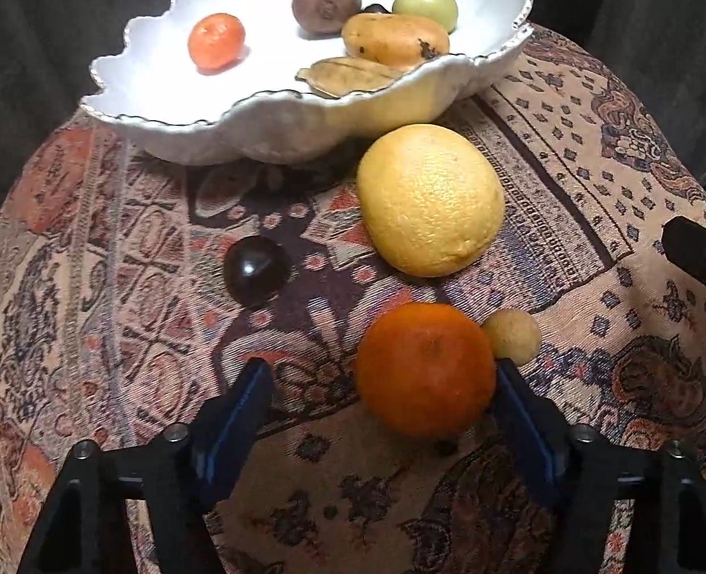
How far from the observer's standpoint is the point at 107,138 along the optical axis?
0.712 ft

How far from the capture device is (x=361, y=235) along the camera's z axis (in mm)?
157

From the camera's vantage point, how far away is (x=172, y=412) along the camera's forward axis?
0.417 ft

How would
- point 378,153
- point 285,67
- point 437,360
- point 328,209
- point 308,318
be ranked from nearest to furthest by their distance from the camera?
point 437,360 < point 378,153 < point 308,318 < point 328,209 < point 285,67

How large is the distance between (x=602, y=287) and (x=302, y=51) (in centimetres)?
25.2

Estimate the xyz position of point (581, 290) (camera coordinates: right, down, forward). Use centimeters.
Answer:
(10.1, 0.3, 13.3)

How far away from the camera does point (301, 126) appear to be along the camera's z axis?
0.377 feet

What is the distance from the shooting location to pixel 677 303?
0.399 feet

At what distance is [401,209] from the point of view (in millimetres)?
110

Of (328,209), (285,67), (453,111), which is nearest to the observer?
(328,209)

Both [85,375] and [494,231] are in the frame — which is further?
[85,375]

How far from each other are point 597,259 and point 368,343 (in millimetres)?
119

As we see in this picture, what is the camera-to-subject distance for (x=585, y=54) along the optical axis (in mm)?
216

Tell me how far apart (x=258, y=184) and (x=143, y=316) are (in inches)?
3.52

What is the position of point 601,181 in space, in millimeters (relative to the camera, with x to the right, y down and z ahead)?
(141, -60, 158)

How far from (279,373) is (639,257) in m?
0.181

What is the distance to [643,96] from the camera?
31.1cm

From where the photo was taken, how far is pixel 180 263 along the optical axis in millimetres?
158

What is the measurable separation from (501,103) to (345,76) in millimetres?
105

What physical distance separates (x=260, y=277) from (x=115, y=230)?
0.116 metres

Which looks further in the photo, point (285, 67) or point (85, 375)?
point (285, 67)

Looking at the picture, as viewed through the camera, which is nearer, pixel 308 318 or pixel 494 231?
pixel 494 231

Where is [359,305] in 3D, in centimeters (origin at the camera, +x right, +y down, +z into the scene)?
(0.3, 0.7, 14.2)
